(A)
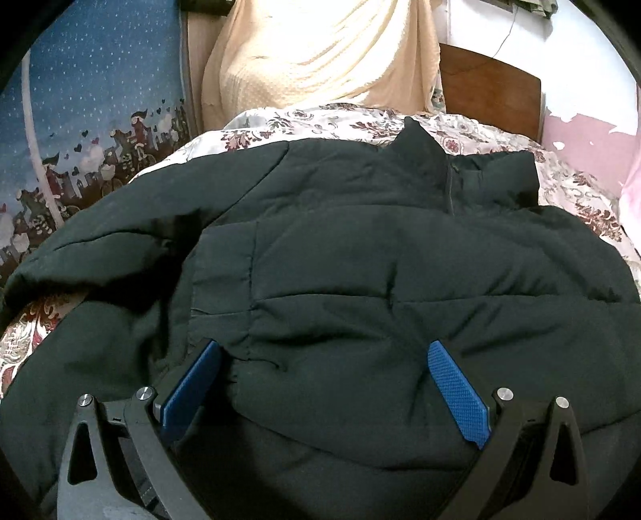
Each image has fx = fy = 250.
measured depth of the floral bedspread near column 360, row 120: 21 in
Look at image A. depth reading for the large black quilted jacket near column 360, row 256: 5 in
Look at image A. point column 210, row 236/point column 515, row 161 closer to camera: point column 210, row 236
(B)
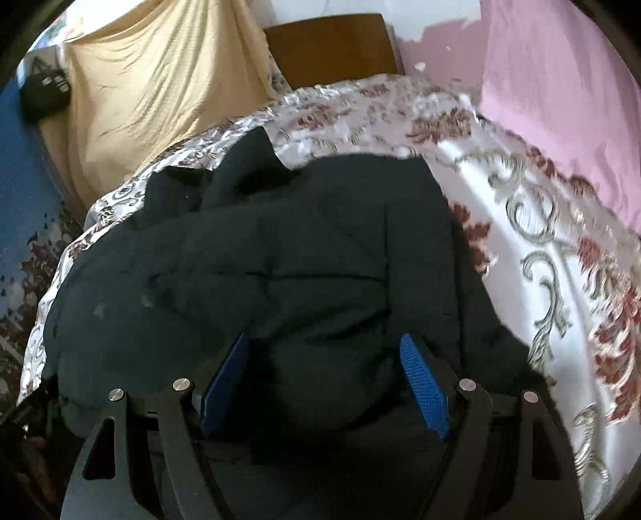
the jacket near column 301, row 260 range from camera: 5 in
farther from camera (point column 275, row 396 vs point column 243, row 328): point column 243, row 328
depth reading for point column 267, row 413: 4 in
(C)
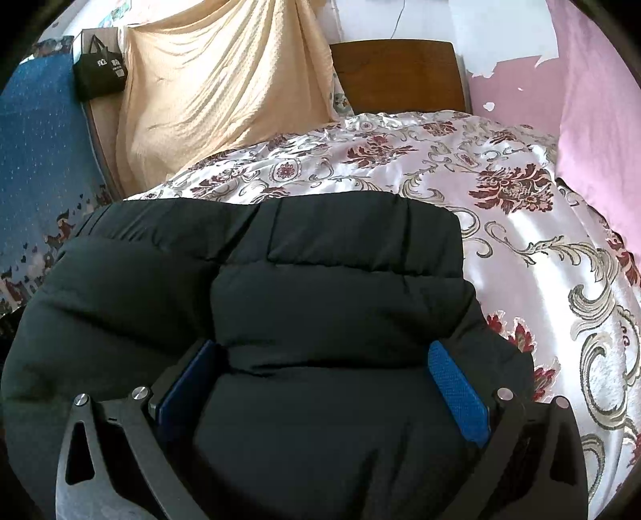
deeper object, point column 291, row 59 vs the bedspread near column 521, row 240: point column 291, row 59
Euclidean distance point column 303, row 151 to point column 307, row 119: 24 in
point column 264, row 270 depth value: 5 in
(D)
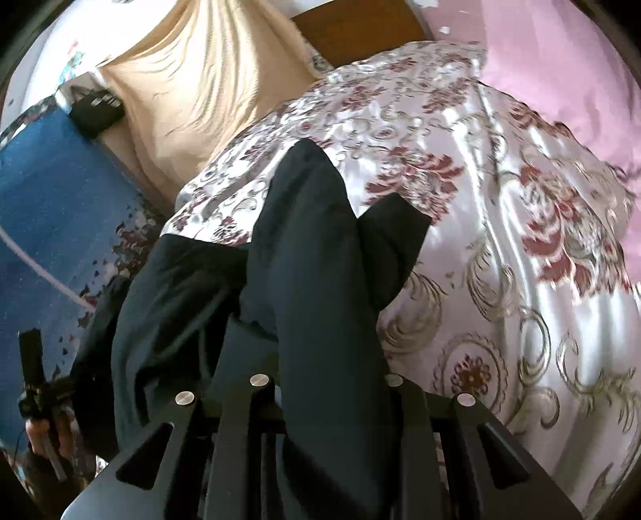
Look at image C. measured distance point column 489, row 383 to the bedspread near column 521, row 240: 8 in
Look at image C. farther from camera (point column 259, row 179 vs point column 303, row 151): point column 303, row 151
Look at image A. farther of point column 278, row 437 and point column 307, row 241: point column 307, row 241
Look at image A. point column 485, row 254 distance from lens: 5 in
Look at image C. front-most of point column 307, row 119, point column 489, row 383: point column 489, row 383
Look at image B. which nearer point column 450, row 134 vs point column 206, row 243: point column 206, row 243
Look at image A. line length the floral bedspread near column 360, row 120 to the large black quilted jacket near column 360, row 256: 21 in
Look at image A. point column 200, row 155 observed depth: 12 in
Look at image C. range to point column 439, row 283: 4 in
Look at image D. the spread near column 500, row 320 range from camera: 6 in
